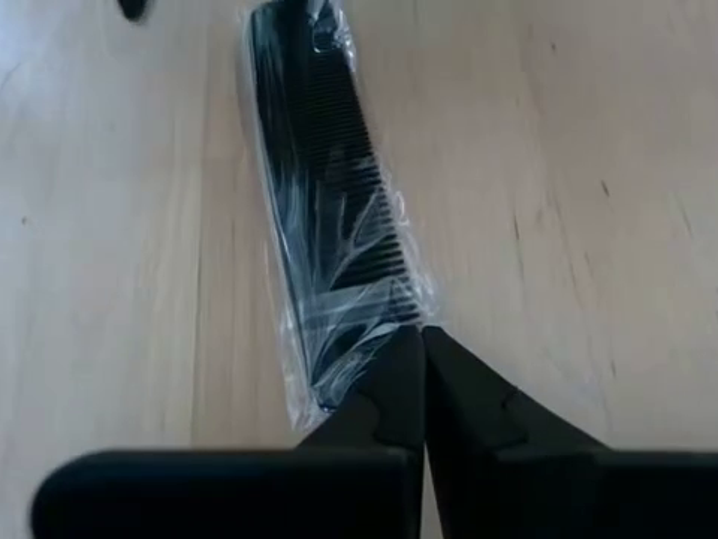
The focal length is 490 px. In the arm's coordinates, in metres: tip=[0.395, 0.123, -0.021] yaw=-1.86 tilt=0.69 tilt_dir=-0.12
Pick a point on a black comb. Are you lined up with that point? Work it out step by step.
Black comb: pixel (352, 291)
Spot straight below the gripper: (424, 349)
Error right in the picture ≈ -0.015 m
Error up in the picture ≈ 0.011 m
Picture right, in the arm's axes = (cos(yaw), sin(yaw)) = (cos(-1.86), sin(-1.86)) = (-0.285, -0.958)
Picture up, in the arm's axes = (-sin(yaw), cos(yaw)) = (0.958, -0.285)
Move = error right × picture right + error up × picture up = -0.015 × (-0.285, -0.958) + 0.011 × (0.958, -0.285) = (0.015, 0.011) m
Goal = tip + move = (0.395, 0.123) + (0.015, 0.011) = (0.410, 0.134) m
Length of the move = √(0.015² + 0.011²) = 0.019 m
Lined up (within 0.02 m)? 0.019 < 0.02, so yes
